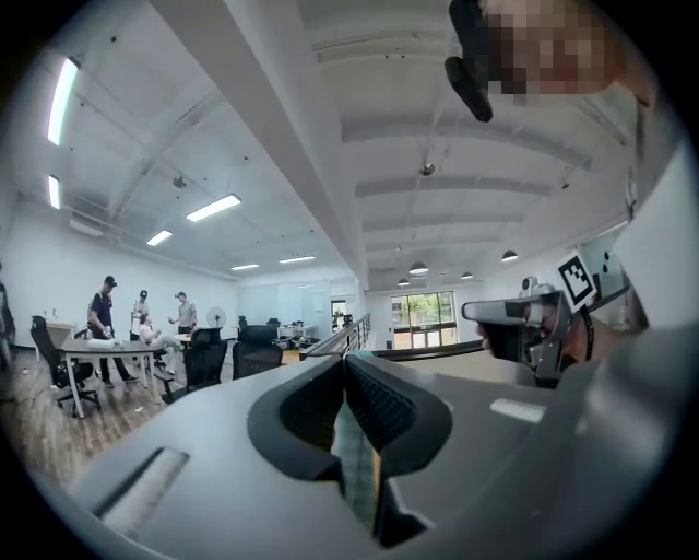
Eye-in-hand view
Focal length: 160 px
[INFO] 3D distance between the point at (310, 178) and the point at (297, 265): 5.39 metres
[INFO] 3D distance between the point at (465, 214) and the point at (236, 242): 7.49 metres
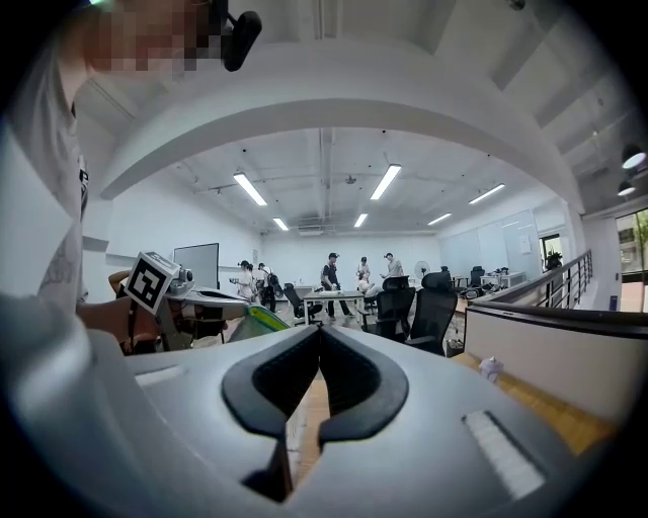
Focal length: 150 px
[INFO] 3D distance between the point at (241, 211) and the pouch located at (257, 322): 5.15 metres
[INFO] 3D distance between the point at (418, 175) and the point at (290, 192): 3.57 metres
